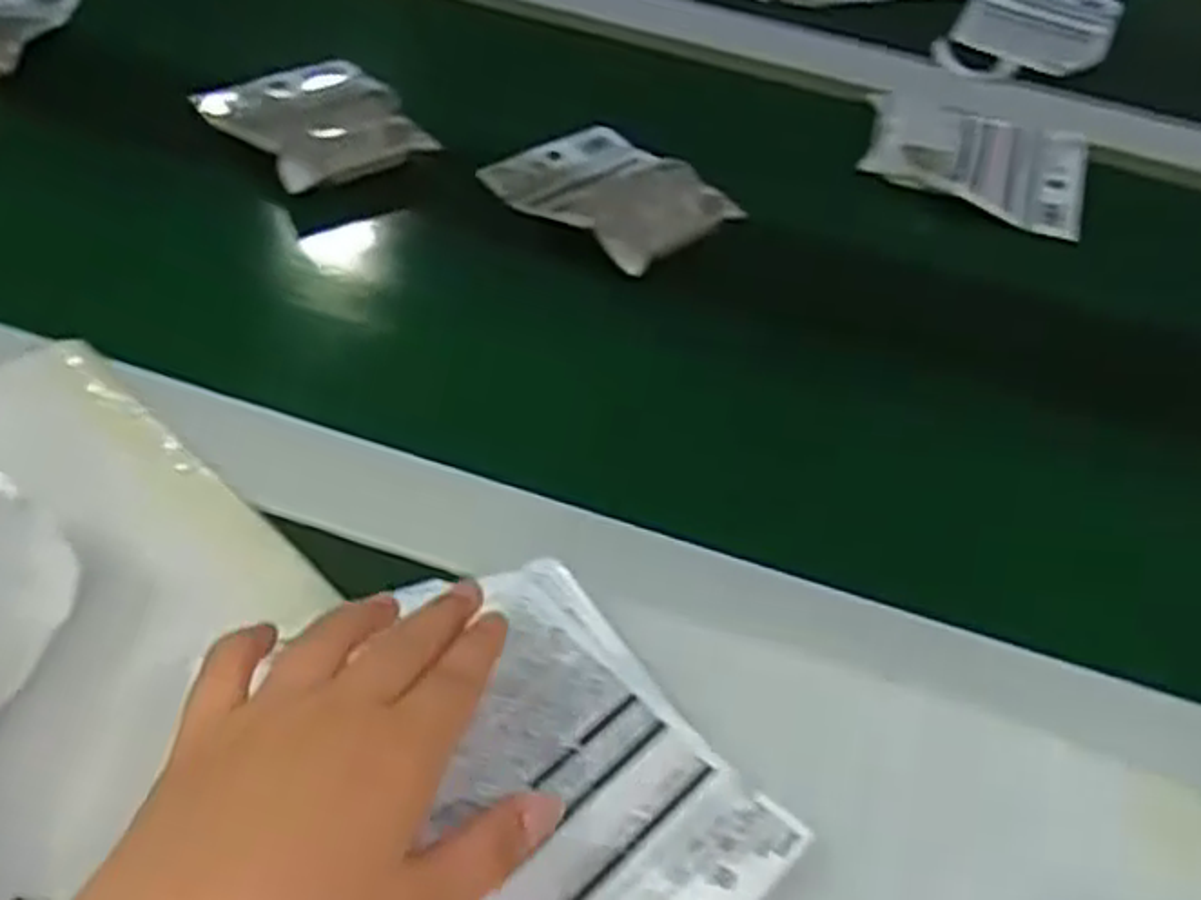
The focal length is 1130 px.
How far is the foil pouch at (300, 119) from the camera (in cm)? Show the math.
Opposite edges: (190, 97), (440, 148)
Real size ≈ 14.9 cm
Size in the image = √((440 − 190)² + (148 − 97)²) = 255 px
Depth = focal length × real size / size in the image = 1130 × 14.9 / 255 = 66.0 cm
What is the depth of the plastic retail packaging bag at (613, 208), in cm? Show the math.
Opposite edges: (476, 173), (745, 215)
Real size ≈ 15.7 cm
Size in the image = √((745 − 476)² + (215 − 173)²) = 272 px
Depth = focal length × real size / size in the image = 1130 × 15.7 / 272 = 65.2 cm
